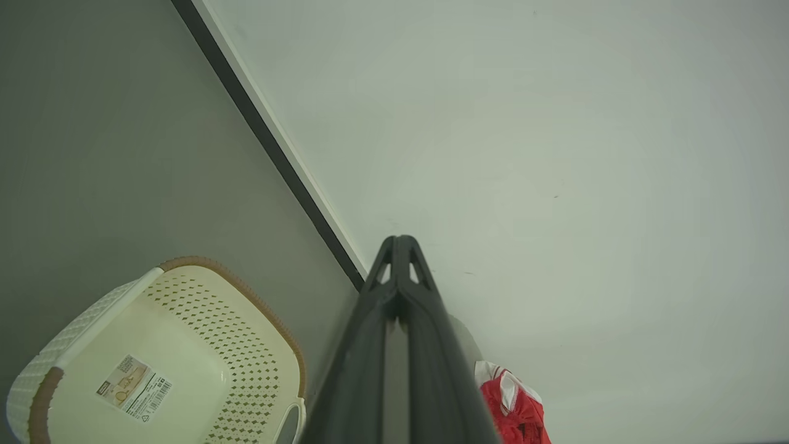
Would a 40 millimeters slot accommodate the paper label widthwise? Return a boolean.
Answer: False
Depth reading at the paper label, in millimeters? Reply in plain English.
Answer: 378 millimeters or so.
